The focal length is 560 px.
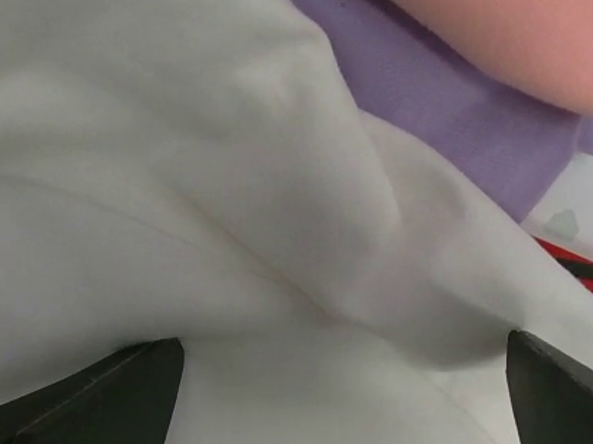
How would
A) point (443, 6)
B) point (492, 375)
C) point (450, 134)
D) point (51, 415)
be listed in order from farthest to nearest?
point (492, 375), point (450, 134), point (443, 6), point (51, 415)

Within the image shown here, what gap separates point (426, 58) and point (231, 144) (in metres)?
0.050

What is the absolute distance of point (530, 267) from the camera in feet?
0.450

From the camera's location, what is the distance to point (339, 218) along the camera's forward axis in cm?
12.7

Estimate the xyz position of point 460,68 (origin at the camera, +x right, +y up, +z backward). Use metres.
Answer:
(0.040, 0.037, -0.134)

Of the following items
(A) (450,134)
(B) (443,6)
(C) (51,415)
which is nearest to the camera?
(C) (51,415)

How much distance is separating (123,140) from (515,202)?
99 millimetres

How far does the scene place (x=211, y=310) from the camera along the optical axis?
0.450 feet

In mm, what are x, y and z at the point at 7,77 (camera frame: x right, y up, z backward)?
(-55, 28, -117)

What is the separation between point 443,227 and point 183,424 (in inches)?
3.33

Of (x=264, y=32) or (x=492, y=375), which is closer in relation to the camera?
(x=264, y=32)

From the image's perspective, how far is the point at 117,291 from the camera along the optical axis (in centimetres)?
13.1

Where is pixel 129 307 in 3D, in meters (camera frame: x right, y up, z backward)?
(-0.038, -0.020, -0.133)

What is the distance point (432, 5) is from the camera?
0.378 ft

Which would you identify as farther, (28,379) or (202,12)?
(28,379)

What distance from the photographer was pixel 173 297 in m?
0.134

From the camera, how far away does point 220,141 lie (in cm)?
12.3

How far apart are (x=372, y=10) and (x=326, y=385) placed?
95mm

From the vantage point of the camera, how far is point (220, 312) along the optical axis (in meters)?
0.138

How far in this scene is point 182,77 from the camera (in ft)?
0.379

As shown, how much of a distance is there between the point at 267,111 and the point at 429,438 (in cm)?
10.8

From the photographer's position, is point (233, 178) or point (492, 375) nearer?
point (233, 178)
